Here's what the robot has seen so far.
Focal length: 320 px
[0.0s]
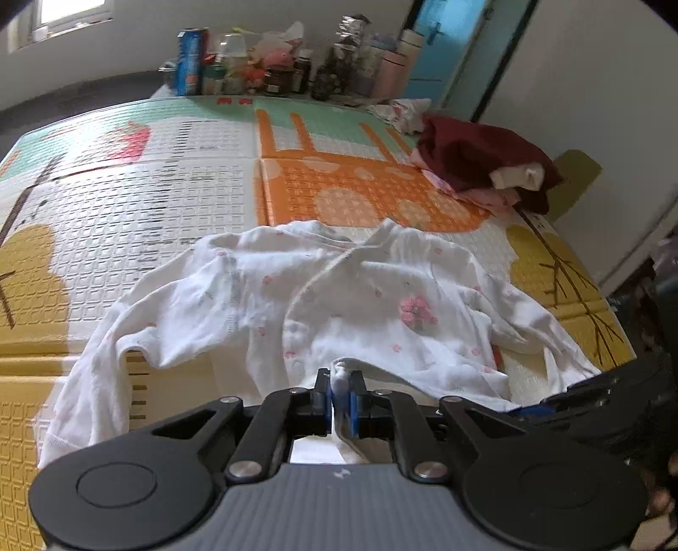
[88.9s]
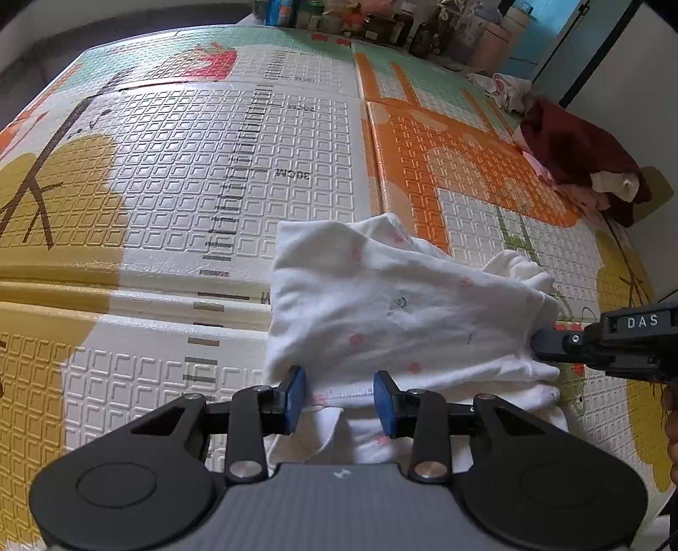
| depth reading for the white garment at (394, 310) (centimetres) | 18.0 |
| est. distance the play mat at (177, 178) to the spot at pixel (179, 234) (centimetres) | 5.8 |
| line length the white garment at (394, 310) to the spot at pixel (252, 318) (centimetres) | 8.4 |
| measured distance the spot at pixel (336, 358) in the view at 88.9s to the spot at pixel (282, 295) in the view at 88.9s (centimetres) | 4.6 |
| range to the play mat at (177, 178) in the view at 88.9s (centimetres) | 21.7 |
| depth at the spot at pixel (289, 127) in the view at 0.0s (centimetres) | 49.7 |
